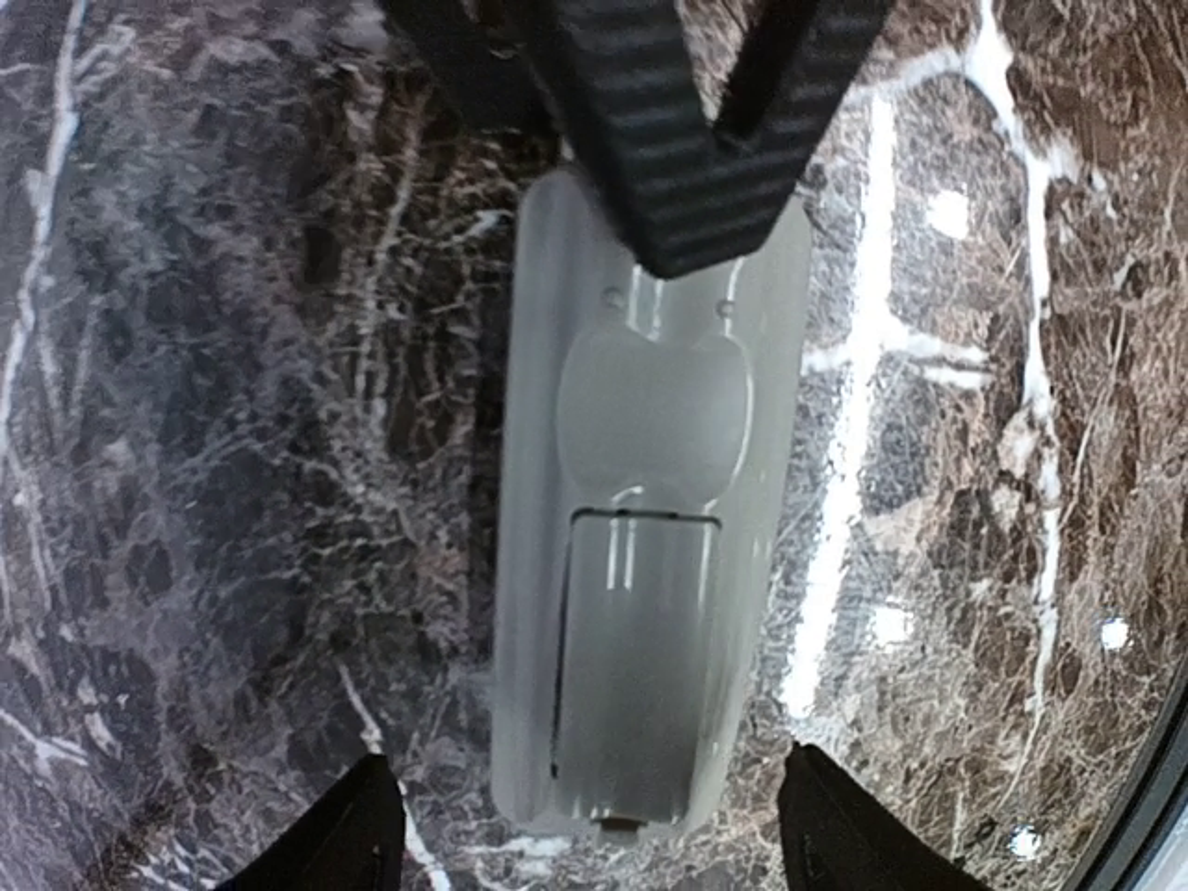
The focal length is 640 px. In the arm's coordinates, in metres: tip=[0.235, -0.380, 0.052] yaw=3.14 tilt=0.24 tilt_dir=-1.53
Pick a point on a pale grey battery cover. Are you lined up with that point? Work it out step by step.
Pale grey battery cover: at (654, 388)
Spot straight below the gripper: (593, 756)
Error right in the picture ~ 0.011 m
Error up in the picture ~ 0.061 m
Picture right, in the arm's axes = (cos(yaw), sin(yaw)) = (cos(3.14), sin(3.14)) = (-1.000, 0.002)
Picture up, in the arm's axes = (-sin(yaw), cos(yaw)) = (-0.002, -1.000)
Move = error right * picture right + error up * picture up = 0.011 * (-1.000, 0.002) + 0.061 * (-0.002, -1.000) = (-0.011, -0.061) m
Target = tip + move = (0.235, -0.380) + (-0.011, -0.061) = (0.224, -0.441) m
Distance to move = sqrt((-0.011)**2 + (-0.061)**2) = 0.062 m
Lined up (within 0.02 m)? 0.062 >= 0.02, so no
